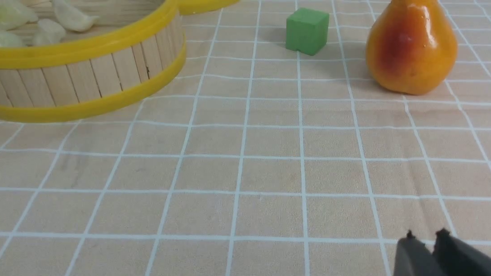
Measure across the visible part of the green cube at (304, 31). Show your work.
True size ≈ 4.5 cm
Edge pixels: (286, 29), (327, 34)
Size in the image = sqrt((327 - 286)^2 + (34 - 29)^2) = 41 px
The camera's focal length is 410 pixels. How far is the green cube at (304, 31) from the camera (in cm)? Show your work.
Depth = focal length * true size / size in the image = 410 * 4.5 / 41 = 45.0 cm
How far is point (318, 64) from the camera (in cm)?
43.2
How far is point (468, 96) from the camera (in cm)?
38.6
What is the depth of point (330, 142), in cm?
34.1
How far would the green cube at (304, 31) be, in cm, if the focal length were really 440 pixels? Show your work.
Depth = focal length * true size / size in the image = 440 * 4.5 / 41 = 48.3 cm
